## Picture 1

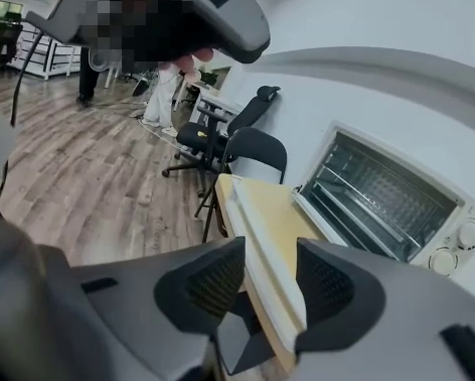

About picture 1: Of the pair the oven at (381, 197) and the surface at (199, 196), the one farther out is the surface at (199, 196).
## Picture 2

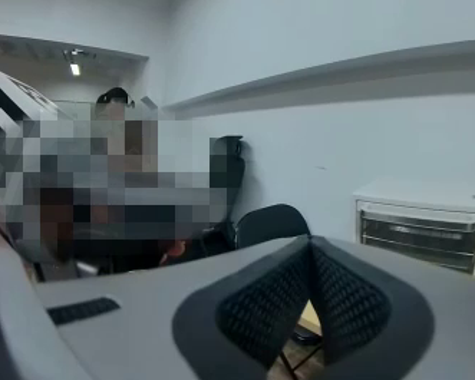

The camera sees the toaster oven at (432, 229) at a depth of 0.39 metres.
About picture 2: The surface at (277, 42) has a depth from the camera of 1.00 metres.
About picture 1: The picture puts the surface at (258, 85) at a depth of 1.64 metres.
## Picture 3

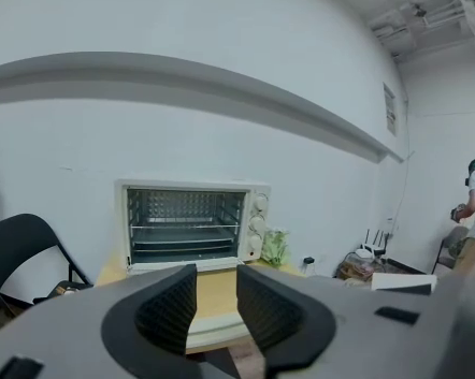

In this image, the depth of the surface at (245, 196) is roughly 0.48 metres.
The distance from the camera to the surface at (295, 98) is 0.83 metres.
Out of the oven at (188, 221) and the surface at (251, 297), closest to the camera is the surface at (251, 297).
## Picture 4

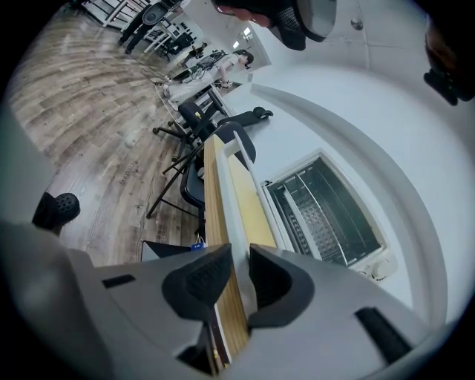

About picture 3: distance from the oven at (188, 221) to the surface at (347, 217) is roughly 1.52 metres
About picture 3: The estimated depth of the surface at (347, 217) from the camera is 1.45 metres.
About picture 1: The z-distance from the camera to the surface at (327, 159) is 0.38 metres.
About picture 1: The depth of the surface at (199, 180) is 1.54 metres.
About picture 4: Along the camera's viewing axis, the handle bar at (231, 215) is 0.13 metres out.
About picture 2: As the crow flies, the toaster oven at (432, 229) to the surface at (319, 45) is 0.89 metres.
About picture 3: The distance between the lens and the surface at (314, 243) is 1.28 metres.
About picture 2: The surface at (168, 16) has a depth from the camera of 2.57 metres.
